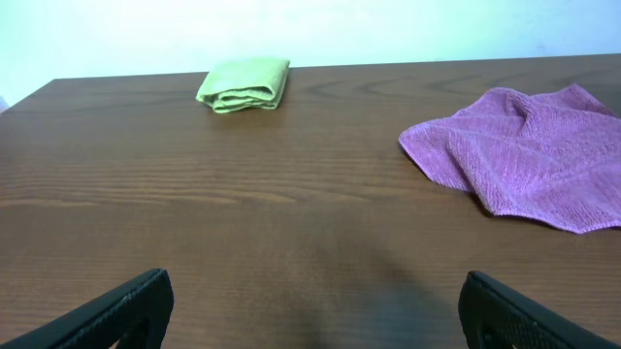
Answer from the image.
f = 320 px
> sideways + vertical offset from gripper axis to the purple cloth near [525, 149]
To center the purple cloth near [525, 149] on the tool axis, the gripper moves 23.6 cm right and 5.5 cm down.
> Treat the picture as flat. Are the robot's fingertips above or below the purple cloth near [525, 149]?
In the picture, the robot's fingertips are below the purple cloth near [525, 149].
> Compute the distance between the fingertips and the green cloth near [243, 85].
Measured at the fingertips, my distance to the green cloth near [243, 85] is 40.4 cm.
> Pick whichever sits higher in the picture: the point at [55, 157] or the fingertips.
In the picture, the point at [55, 157] appears higher than the fingertips.
